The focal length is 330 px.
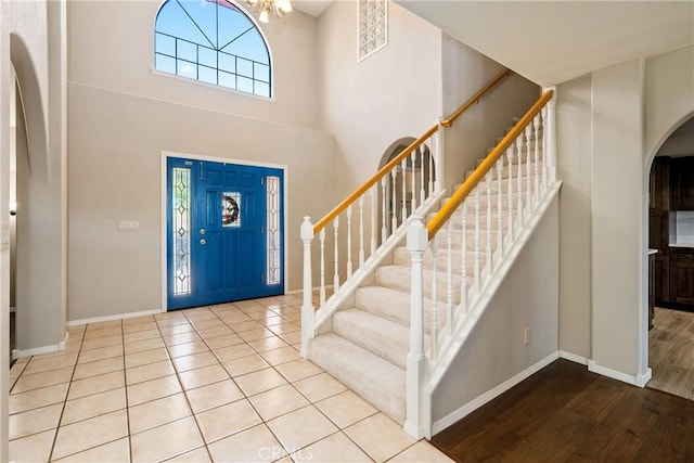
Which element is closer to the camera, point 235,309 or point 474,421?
point 474,421

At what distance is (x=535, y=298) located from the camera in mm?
2734

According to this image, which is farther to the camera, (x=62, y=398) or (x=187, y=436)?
(x=62, y=398)

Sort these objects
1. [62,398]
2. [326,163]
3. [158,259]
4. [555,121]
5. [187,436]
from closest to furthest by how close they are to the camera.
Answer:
[187,436] < [62,398] < [555,121] < [158,259] < [326,163]

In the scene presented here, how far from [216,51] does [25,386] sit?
5383 millimetres

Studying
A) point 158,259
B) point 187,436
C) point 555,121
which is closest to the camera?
point 187,436

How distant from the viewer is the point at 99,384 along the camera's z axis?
250cm

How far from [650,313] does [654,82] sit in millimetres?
2693

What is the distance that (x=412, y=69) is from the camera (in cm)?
436

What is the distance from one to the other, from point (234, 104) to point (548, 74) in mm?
4768

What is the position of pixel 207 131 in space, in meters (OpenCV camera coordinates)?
(-2.00, -1.43, 4.70)

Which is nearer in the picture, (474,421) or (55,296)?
(474,421)

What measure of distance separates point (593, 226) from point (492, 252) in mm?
897

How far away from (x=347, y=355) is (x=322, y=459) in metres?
0.88

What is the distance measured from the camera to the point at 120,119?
13.5 ft

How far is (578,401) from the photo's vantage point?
231 cm

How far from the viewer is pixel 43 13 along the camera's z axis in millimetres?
2758

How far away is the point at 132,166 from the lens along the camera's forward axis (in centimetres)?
420

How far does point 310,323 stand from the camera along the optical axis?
2.95m

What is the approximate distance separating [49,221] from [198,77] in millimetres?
3482

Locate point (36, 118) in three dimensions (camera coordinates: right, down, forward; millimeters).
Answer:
(-2617, -950, 2750)

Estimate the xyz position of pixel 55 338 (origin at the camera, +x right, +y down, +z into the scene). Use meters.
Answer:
(-2.79, 1.03, 3.12)

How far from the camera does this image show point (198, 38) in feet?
18.1
